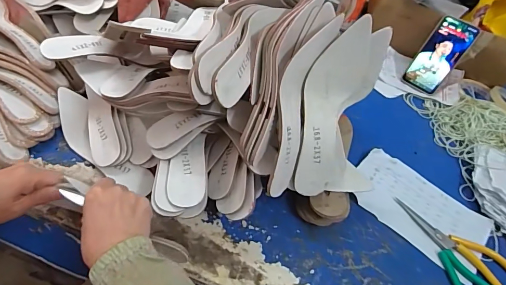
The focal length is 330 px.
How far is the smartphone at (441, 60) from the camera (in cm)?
72.1
